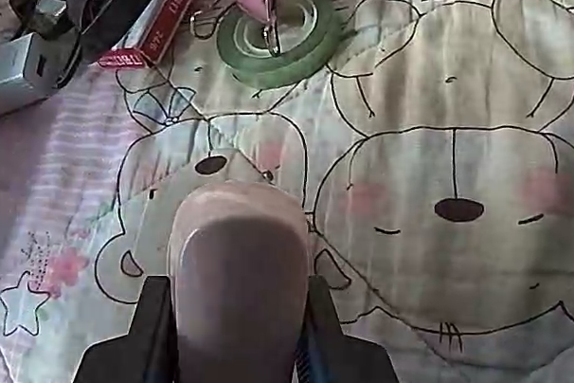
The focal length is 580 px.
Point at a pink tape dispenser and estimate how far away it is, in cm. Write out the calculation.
Position in the image: (241, 255)
Edges: (176, 326), (301, 326)
Size in the image = 301 - 176 = 125 px
True size ~ 2.2 cm
Distance = focal length * true size / size in the image = 580 * 2.2 / 125 = 10.2 cm
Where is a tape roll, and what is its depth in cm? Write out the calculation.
Position in the image: (309, 24)
Edges: (227, 65), (334, 10)
Size in the image = sqrt((334 - 227)**2 + (65 - 10)**2) = 120 px
True size ~ 4.5 cm
Distance = focal length * true size / size in the image = 580 * 4.5 / 120 = 21.8 cm
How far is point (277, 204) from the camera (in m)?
0.101
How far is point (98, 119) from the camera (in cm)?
24.2
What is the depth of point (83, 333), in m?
0.190
